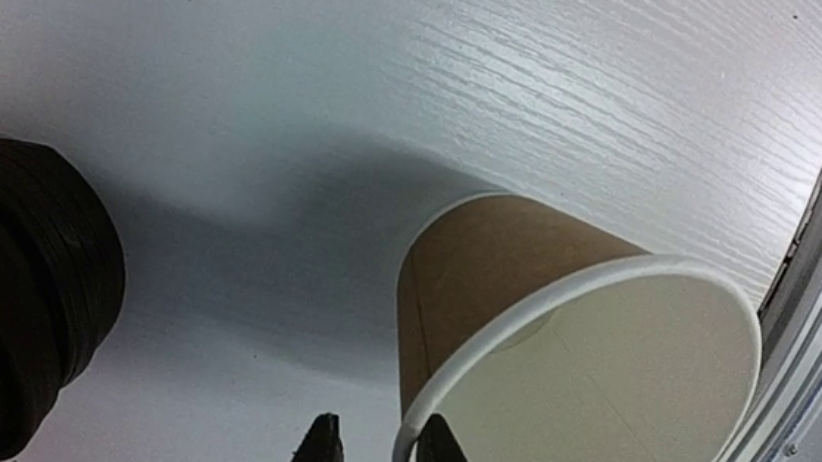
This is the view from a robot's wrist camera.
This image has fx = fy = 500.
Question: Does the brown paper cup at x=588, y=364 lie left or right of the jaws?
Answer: Right.

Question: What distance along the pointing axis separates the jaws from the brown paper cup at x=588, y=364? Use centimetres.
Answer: About 3.9 cm.

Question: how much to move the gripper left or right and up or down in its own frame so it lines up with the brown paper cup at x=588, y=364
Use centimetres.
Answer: 6.3 cm right and 2.3 cm down.

